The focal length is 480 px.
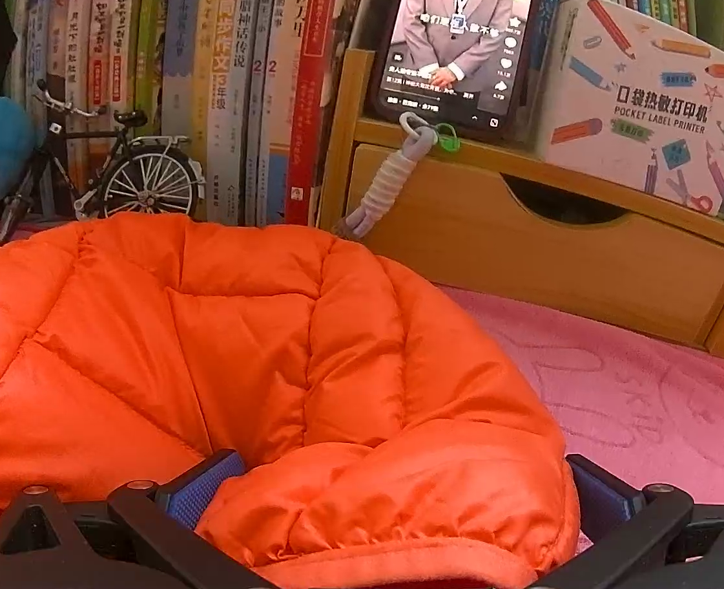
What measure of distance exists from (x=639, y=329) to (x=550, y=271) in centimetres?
6.9

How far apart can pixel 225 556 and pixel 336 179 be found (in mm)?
215

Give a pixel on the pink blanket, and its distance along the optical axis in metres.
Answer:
(717,416), 0.205 metres

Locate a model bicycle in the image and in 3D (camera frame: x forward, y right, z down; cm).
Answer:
[135,177], at (27.9, -14.2, -7.6)

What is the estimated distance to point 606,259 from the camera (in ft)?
0.798

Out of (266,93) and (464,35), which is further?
(266,93)

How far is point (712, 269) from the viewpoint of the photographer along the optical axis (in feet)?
0.758

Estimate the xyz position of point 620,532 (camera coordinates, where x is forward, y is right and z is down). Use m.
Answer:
(0.067, 0.044, 0.040)

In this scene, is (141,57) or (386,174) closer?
(386,174)

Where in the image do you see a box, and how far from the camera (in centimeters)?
[652, 106], 20.4 centimeters

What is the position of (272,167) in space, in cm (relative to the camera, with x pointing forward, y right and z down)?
(28.7, -5.5, -7.7)

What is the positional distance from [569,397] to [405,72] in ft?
0.599

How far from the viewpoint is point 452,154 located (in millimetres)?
236

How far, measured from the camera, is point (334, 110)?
0.812 ft

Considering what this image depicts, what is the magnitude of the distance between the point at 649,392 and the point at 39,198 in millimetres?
389

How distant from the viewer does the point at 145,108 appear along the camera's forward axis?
28.7 centimetres

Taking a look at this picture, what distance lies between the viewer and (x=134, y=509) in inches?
3.06

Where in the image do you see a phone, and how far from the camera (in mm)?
[462, 9], 228 mm

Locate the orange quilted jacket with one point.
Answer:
[239,352]

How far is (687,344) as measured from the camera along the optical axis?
0.254 meters

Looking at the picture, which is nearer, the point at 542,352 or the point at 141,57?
the point at 542,352

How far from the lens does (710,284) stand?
235 mm
